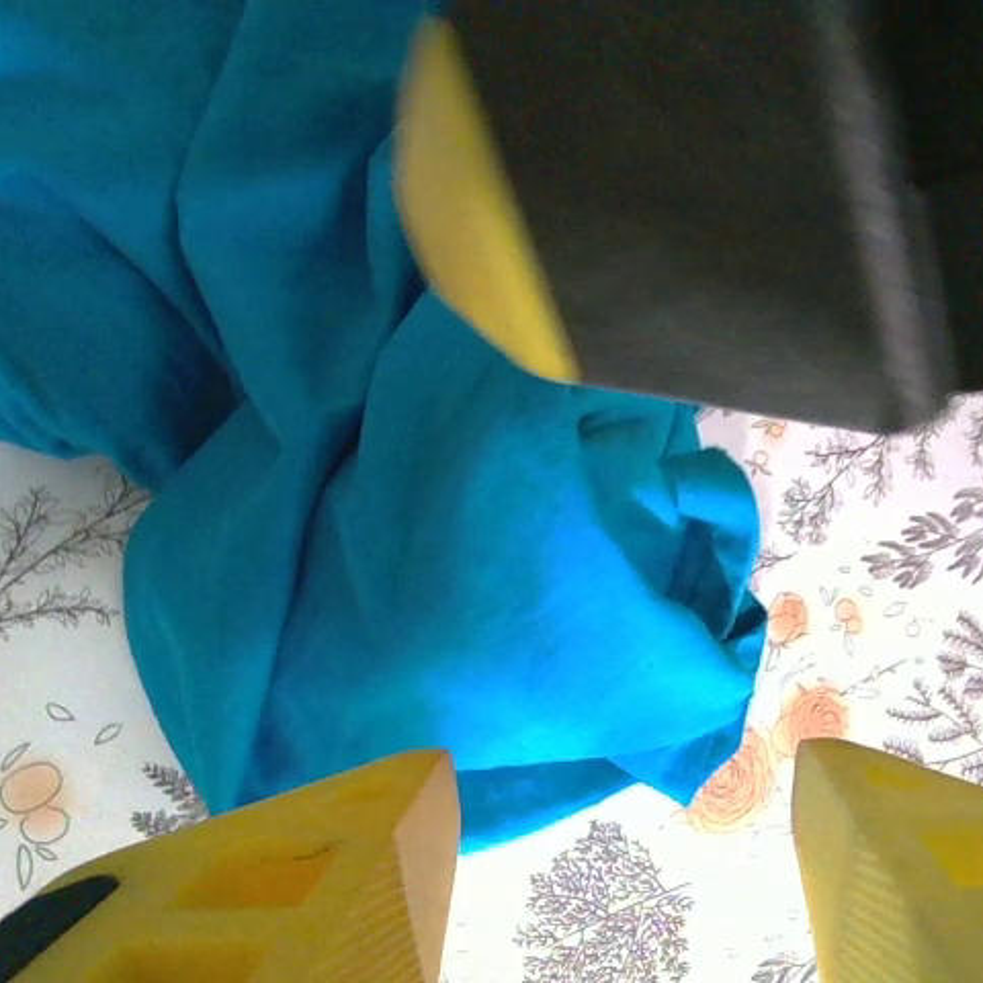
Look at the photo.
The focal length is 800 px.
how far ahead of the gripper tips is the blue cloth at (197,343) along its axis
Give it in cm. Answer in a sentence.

The axial distance from the jaws to the blue cloth at (197,343) is 12.5 cm.

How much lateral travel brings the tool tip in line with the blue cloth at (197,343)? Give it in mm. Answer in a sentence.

To line the gripper up with the blue cloth at (197,343), it needs to move 106 mm to the left.

